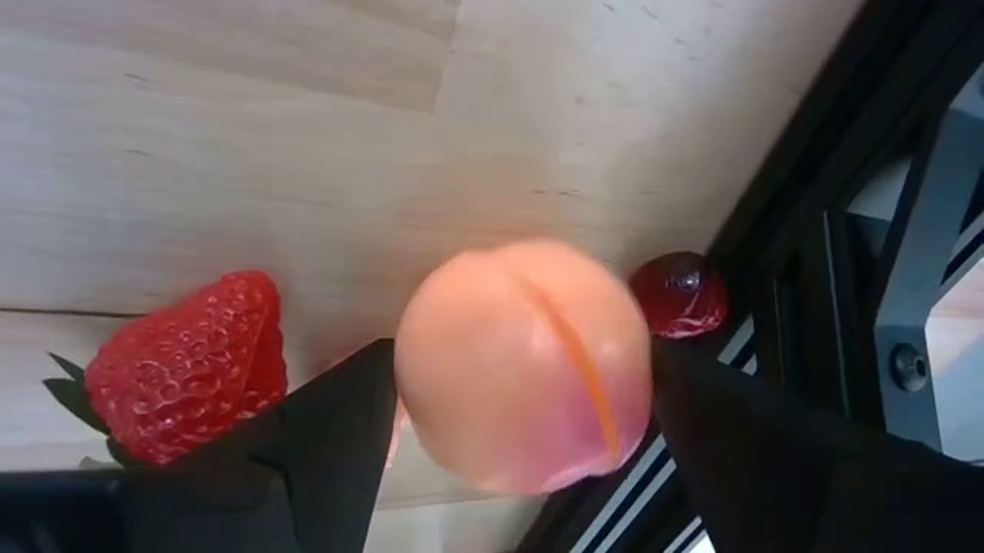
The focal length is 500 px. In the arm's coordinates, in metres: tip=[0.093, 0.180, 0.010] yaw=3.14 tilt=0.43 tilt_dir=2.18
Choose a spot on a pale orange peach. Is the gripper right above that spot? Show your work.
Pale orange peach: at (523, 364)
Spot straight below the gripper: (538, 359)
Offset right in the image ~ -0.008 m
Offset up in the image ~ 0.013 m
Image right, in the arm's axes = (cos(yaw), sin(yaw)) = (cos(3.14), sin(3.14)) = (-1.000, 0.002)
Image up, in the arm's axes = (-sin(yaw), cos(yaw)) = (-0.002, -1.000)
Move = offset right * image right + offset up * image up = -0.008 * (-1.000, 0.002) + 0.013 * (-0.002, -1.000) = (0.008, -0.013) m
Target = tip + move = (0.093, 0.180) + (0.008, -0.013) = (0.101, 0.167) m
Distance to move = sqrt(0.008**2 + (-0.013)**2) = 0.015 m
Lined up (within 0.02 m)? 0.015 < 0.02, so yes
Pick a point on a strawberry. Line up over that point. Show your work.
Strawberry: at (183, 366)
Spot straight below the gripper: (538, 359)
Offset right in the image ~ -0.065 m
Offset up in the image ~ 0.019 m
Image right, in the arm's axes = (cos(yaw), sin(yaw)) = (cos(3.14), sin(3.14)) = (-1.000, 0.002)
Image up, in the arm's axes = (-sin(yaw), cos(yaw)) = (-0.002, -1.000)
Move = offset right * image right + offset up * image up = -0.065 * (-1.000, 0.002) + 0.019 * (-0.002, -1.000) = (0.065, -0.019) m
Target = tip + move = (0.093, 0.180) + (0.065, -0.019) = (0.158, 0.161) m
Distance to move = sqrt(0.065**2 + (-0.019)**2) = 0.068 m
Lined up before moving (within 0.02 m)? 0.068 >= 0.02, so no
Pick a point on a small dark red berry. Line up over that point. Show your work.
Small dark red berry: at (675, 295)
Spot straight below the gripper: (538, 359)
Offset right in the image ~ 0.037 m
Offset up in the image ~ 0.004 m
Image right, in the arm's axes = (cos(yaw), sin(yaw)) = (cos(3.14), sin(3.14)) = (-1.000, 0.002)
Image up, in the arm's axes = (-sin(yaw), cos(yaw)) = (-0.002, -1.000)
Move = offset right * image right + offset up * image up = 0.037 * (-1.000, 0.002) + 0.004 * (-0.002, -1.000) = (-0.037, -0.004) m
Target = tip + move = (0.093, 0.180) + (-0.037, -0.004) = (0.056, 0.176) m
Distance to move = sqrt((-0.037)**2 + (-0.004)**2) = 0.037 m
Lined up before moving (within 0.02 m)? 0.037 >= 0.02, so no
